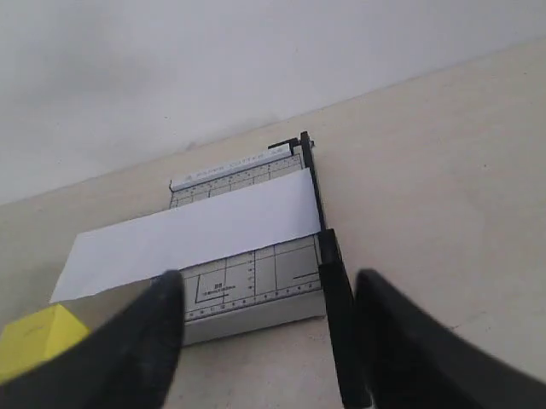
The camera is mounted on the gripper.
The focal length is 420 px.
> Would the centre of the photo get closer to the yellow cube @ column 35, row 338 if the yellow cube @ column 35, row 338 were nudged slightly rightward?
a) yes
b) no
a) yes
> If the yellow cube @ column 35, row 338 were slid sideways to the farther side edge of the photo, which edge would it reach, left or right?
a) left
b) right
b) right
